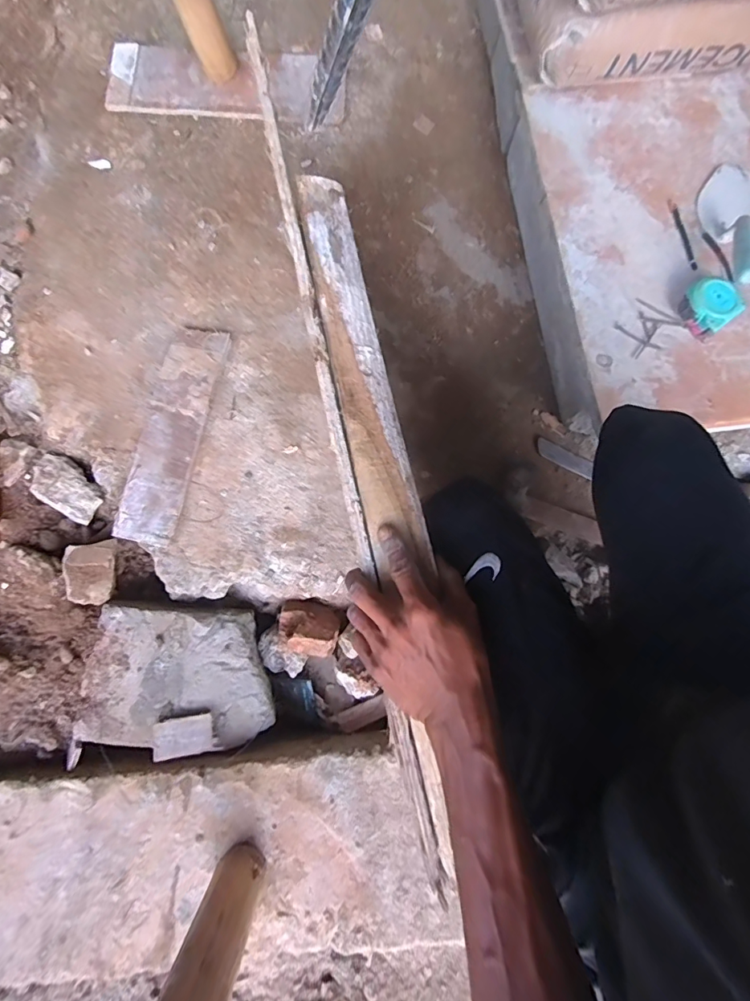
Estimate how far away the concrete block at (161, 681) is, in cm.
72.6
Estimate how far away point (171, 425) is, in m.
0.772
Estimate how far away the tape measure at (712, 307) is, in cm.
68.1
